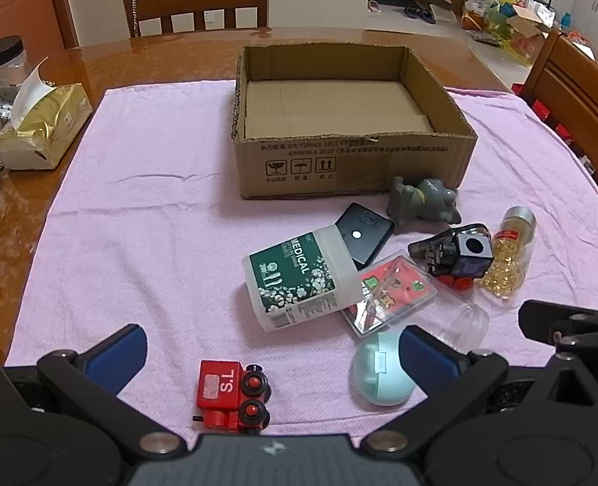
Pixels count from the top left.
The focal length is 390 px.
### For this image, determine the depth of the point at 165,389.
approximately 0.270 m

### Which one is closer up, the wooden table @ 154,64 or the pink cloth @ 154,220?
the pink cloth

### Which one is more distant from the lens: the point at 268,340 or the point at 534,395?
the point at 268,340

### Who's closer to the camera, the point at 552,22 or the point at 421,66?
the point at 421,66

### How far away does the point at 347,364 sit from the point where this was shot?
approximately 0.294 m

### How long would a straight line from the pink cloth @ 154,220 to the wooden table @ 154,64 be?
approximately 0.380 m

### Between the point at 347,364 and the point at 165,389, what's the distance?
approximately 0.143 m

